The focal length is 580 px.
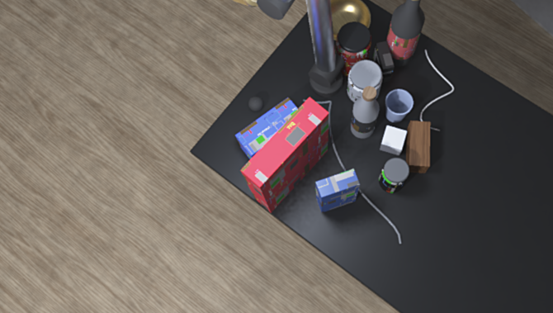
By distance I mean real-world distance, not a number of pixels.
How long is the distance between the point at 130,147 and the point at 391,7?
3.955 feet

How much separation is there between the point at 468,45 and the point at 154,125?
4.264 ft

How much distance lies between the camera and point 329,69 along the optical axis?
4.536 feet

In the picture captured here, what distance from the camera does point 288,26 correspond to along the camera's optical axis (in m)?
2.393

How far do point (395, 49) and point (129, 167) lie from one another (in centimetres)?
125.1

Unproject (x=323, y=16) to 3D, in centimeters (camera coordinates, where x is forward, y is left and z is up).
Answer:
(116.3, -9.6, 28.2)

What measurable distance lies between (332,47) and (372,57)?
0.860 feet

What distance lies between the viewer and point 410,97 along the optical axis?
139.7 cm

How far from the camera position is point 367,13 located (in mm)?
1522

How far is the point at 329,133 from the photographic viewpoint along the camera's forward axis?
1470 mm

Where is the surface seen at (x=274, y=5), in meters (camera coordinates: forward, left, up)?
(1.150, 0.004, 0.302)

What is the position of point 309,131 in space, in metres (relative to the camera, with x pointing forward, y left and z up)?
(1.188, -0.069, 0.051)

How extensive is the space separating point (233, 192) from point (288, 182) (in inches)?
35.17

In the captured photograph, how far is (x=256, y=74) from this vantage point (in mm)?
1534

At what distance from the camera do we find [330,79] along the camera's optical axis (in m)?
1.399

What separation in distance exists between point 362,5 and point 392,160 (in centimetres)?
46.1

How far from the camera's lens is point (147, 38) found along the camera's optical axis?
7.956ft

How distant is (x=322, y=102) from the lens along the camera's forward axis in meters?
1.493
